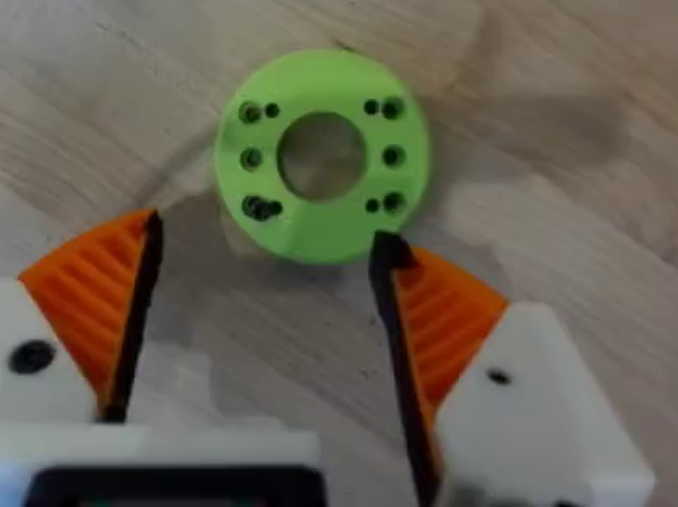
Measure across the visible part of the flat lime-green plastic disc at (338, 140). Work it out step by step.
Actual size ≈ 8.6 cm
Edges: (238, 224), (403, 87)
Size in pixels = √((403 − 238)² + (224 − 87)²) = 214 px
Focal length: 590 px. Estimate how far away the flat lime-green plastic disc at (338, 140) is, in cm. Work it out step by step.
Depth = focal length × actual size ÷ size in pixels = 590 × 8.6 ÷ 214 = 23.7 cm
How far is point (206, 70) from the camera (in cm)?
25.9
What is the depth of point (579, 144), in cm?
25.2
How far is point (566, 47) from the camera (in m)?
0.249
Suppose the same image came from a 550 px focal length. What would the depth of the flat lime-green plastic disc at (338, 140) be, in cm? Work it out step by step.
Depth = focal length × actual size ÷ size in pixels = 550 × 8.6 ÷ 214 = 22.1 cm
